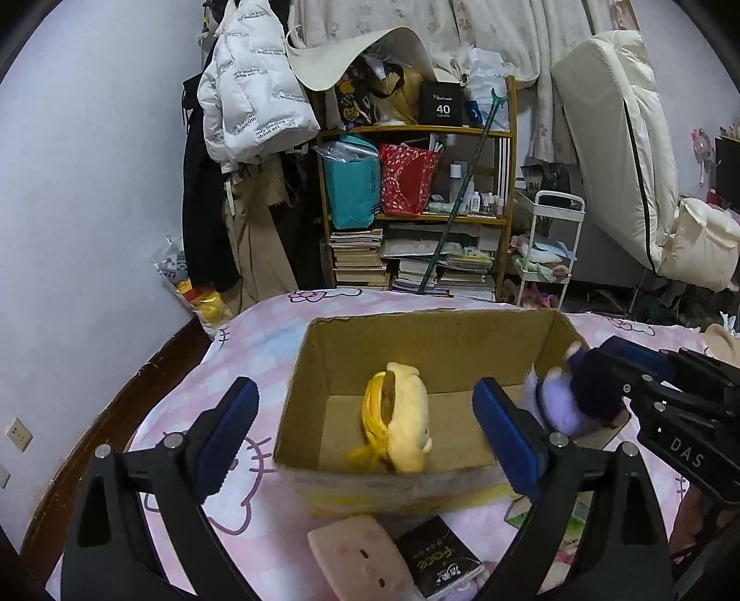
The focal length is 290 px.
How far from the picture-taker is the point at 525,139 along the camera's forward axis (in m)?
0.929

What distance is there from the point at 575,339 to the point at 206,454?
0.274 meters

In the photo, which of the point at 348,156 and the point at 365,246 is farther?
the point at 365,246

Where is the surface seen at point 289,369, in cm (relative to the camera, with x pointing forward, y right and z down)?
(35.7, -10.0, 8.8)

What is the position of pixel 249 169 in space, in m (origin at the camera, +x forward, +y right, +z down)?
(0.839, -0.394, -0.446)

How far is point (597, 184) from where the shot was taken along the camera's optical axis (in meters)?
0.690

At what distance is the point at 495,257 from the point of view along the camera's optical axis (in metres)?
1.036

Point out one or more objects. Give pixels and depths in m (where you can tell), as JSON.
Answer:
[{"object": "purple doll", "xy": [562, 405], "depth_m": 0.149}, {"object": "small black box", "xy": [437, 562]}, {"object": "pink cartoon-cat bedspread", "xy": [259, 342], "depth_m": 0.414}]

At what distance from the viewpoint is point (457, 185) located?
0.940m

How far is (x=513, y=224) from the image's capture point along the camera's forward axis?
95.9 centimetres

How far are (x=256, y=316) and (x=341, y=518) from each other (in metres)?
0.391

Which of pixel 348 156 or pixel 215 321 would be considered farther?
pixel 215 321

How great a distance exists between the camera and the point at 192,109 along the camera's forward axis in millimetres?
664

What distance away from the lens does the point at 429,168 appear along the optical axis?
878mm

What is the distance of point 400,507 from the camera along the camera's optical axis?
16.0 centimetres

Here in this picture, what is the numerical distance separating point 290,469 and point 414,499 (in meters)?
0.082

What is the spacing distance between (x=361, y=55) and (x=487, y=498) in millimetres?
1072

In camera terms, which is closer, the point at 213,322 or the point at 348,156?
the point at 348,156
